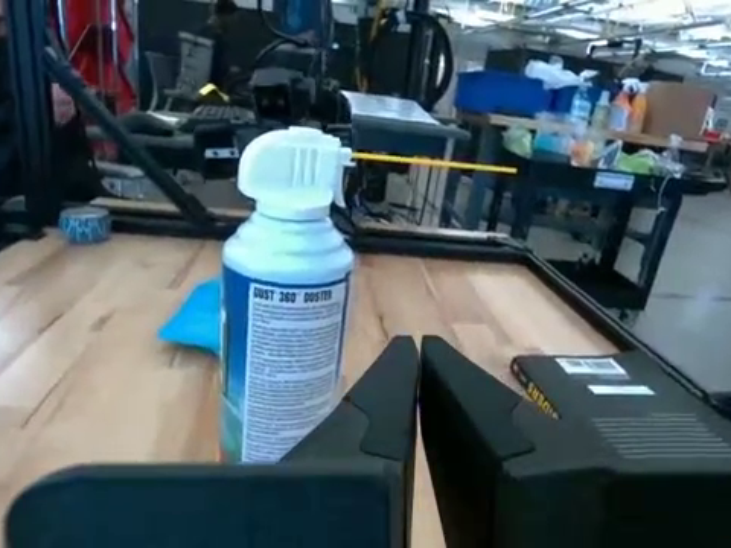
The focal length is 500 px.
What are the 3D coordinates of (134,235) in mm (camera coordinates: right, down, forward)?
(-330, -56, 711)

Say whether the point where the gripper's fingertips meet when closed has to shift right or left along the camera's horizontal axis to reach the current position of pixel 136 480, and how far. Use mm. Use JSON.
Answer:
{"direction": "left", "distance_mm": 28}

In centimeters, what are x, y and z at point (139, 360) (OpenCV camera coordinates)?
(-19.2, 7.3, 42.1)

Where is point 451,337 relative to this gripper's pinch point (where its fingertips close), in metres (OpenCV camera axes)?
(0.080, 0.049, 0.418)

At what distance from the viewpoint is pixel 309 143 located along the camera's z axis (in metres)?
0.203

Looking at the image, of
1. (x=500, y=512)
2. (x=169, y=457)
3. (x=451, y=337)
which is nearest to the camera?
(x=500, y=512)

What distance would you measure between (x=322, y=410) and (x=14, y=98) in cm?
65.2

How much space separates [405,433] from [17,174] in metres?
0.799

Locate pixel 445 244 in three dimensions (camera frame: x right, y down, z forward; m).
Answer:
(0.131, -0.048, 0.809)

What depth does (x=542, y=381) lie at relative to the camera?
43.4 centimetres

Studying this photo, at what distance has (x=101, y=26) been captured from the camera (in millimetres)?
2741

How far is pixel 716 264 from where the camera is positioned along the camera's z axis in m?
4.187

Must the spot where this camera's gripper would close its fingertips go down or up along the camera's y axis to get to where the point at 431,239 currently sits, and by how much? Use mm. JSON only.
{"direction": "up", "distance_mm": 77}

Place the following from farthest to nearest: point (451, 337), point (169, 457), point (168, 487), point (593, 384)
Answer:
point (451, 337) > point (593, 384) > point (169, 457) > point (168, 487)

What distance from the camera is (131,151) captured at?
26.82 inches

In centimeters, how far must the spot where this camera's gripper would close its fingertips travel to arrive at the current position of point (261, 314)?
12.7

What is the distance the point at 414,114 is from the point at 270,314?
103.7 cm

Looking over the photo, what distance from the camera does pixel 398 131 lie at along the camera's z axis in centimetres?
104.7

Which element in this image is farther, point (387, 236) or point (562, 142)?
point (562, 142)

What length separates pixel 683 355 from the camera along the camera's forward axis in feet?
8.147

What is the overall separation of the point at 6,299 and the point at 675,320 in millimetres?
3284

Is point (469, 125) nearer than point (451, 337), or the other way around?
point (451, 337)

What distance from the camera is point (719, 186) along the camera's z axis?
2.401 meters

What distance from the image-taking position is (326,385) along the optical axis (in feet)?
0.808

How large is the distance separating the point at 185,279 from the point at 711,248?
17.612 ft

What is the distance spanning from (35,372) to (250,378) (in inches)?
10.10

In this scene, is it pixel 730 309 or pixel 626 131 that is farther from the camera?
pixel 730 309
